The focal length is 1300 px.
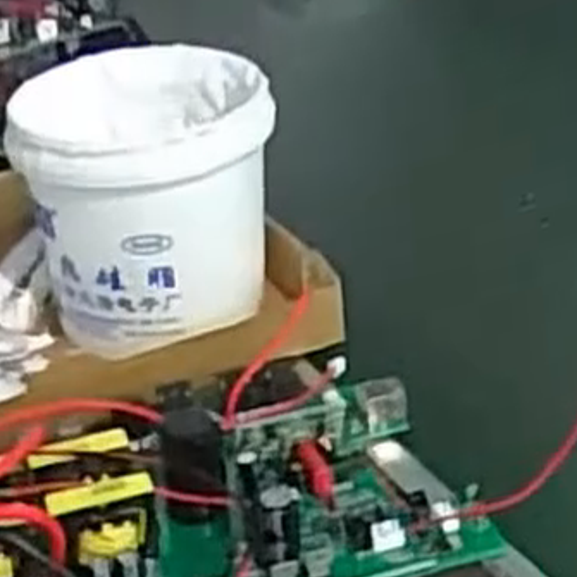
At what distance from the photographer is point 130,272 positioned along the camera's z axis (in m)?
0.612

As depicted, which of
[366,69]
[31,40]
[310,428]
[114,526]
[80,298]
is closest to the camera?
[114,526]

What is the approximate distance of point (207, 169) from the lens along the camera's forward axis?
58.7 centimetres

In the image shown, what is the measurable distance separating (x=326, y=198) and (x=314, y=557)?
0.887m

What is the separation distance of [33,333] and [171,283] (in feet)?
0.320

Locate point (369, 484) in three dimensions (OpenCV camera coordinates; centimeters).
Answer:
(3.3, 8.0, 53.7)

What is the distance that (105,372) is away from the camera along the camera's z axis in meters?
0.594

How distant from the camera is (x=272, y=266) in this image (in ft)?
2.245

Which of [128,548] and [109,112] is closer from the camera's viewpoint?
[128,548]

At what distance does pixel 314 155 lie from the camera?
1281 millimetres

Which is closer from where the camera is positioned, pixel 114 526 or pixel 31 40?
pixel 114 526

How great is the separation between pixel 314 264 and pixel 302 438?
11.4cm

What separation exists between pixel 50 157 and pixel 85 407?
0.117 metres

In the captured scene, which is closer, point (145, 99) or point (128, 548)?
point (128, 548)

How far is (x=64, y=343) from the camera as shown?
25.59 inches

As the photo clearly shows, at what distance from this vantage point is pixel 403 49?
3.978ft

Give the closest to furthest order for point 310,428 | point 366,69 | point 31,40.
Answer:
point 310,428, point 31,40, point 366,69

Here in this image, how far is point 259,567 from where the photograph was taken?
480 millimetres

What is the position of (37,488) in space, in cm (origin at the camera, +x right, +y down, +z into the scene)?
(-9.5, 7.6, 48.7)

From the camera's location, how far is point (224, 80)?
25.50 inches

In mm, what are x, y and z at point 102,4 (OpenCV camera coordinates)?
(-119, -181, 835)

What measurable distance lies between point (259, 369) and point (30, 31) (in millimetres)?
292

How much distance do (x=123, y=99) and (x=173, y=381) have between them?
0.529 ft
